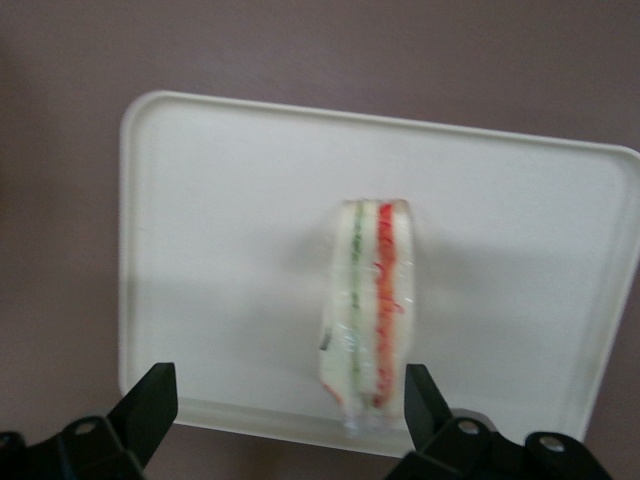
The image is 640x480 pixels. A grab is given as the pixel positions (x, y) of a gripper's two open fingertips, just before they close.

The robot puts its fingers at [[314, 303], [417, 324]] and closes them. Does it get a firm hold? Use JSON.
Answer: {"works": true}

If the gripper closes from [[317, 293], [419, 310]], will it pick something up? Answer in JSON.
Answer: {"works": true}

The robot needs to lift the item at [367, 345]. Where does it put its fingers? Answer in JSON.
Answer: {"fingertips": [[310, 303], [424, 318]]}

